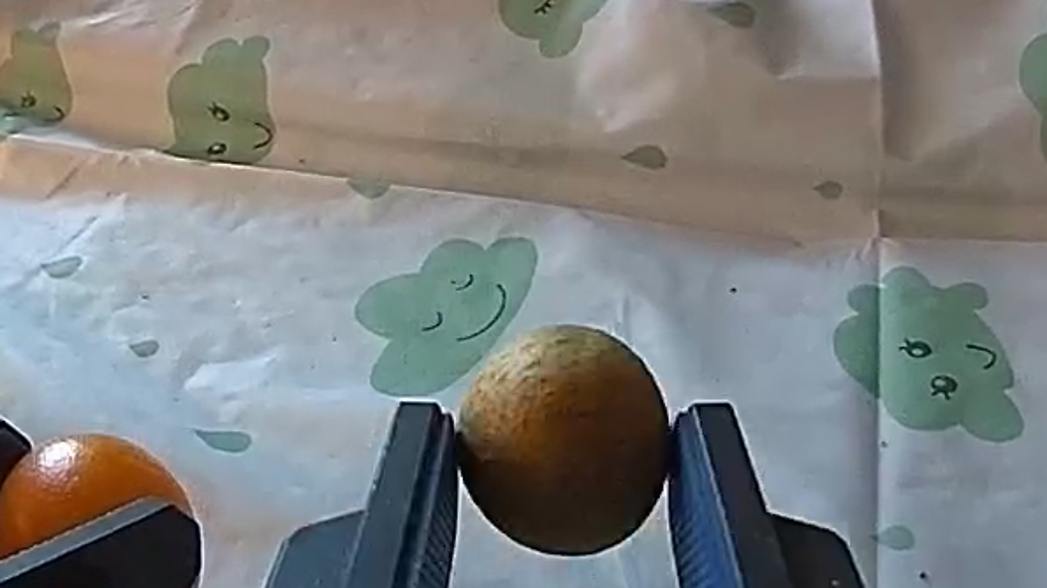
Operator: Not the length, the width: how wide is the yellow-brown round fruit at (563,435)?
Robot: Looks like 0.9 inches.
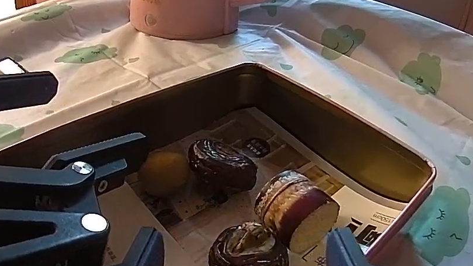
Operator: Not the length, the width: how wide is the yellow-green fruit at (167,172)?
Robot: Looks like 1.1 inches.
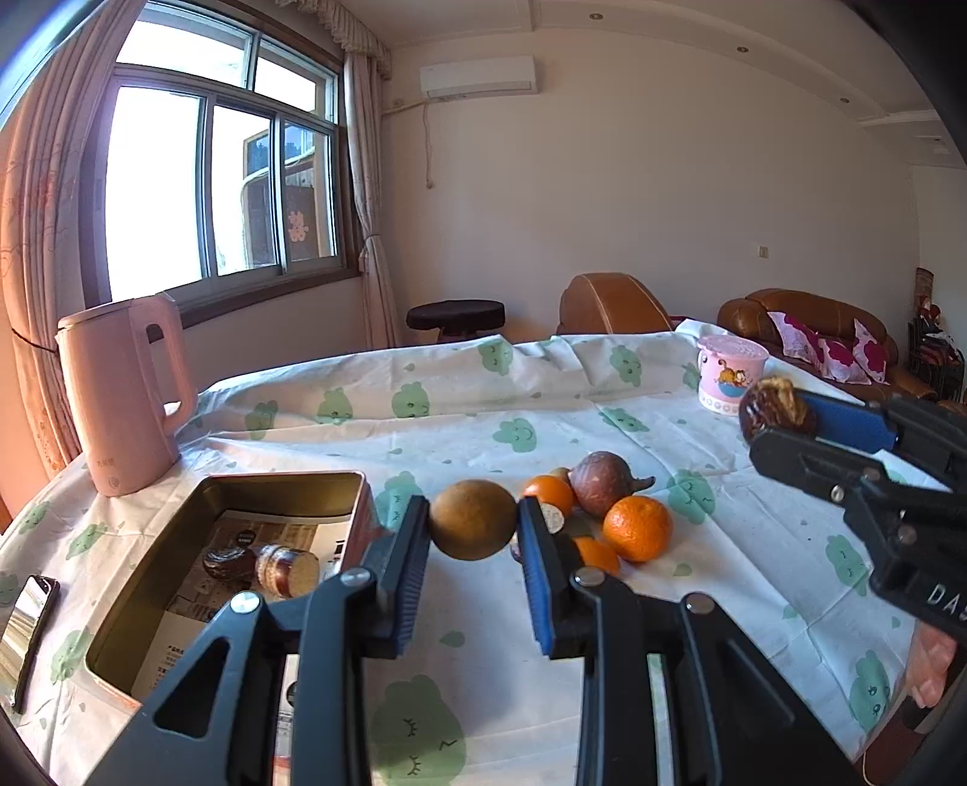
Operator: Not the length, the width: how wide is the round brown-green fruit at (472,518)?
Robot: Looks like 1.0 inches.
